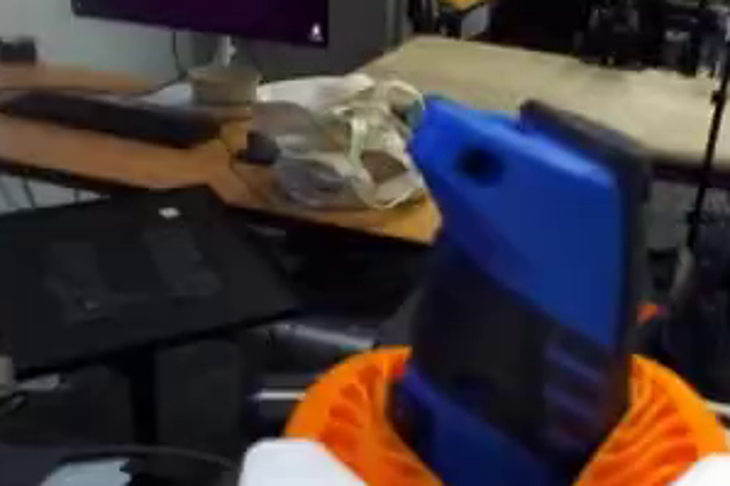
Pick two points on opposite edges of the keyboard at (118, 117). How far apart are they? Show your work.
Real span: about 40.9 cm
Opposite edges: (4, 99), (216, 134)
Apparent span = sqrt((216 - 4)^2 + (134 - 99)^2) = 215 px
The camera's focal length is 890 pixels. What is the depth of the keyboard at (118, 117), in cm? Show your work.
Distance = focal length * real span / apparent span = 890 * 40.9 / 215 = 169.3 cm
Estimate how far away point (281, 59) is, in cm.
261.6
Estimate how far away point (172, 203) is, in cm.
109.7
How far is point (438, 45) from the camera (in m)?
2.771
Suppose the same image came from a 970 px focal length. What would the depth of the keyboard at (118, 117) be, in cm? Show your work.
Distance = focal length * real span / apparent span = 970 * 40.9 / 215 = 184.5 cm
